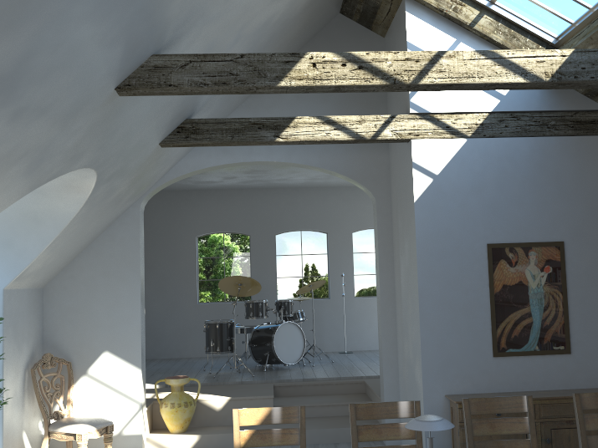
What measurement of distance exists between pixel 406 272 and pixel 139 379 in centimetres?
305

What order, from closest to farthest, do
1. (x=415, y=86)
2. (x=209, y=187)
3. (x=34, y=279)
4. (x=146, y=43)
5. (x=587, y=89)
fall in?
(x=146, y=43) < (x=415, y=86) < (x=587, y=89) < (x=34, y=279) < (x=209, y=187)

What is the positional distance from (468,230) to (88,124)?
361cm

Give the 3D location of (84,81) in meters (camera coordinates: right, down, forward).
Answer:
(-1.27, -0.84, 4.41)

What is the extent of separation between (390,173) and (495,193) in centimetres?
154

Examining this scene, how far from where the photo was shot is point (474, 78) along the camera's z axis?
4985mm

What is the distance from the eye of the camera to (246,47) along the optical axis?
6.50 metres

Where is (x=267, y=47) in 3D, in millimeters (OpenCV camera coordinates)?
(-303, -1689, 7061)

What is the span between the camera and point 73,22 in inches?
147

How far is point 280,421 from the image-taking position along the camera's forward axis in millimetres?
4783

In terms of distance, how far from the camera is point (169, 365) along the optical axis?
11.9 m

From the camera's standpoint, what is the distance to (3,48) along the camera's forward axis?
11.2ft

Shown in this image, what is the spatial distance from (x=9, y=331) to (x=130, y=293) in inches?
55.1

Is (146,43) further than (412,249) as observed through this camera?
No

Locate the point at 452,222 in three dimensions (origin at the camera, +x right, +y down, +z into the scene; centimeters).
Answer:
(143, -1, 690)

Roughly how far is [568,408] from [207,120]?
4.14m

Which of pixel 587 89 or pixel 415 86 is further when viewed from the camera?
pixel 587 89

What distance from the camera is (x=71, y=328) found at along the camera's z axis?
26.0ft

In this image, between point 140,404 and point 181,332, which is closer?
point 140,404

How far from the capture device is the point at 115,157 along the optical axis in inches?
242

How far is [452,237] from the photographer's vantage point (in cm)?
689

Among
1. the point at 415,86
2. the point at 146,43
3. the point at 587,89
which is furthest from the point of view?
the point at 587,89

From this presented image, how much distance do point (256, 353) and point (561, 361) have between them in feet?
17.0
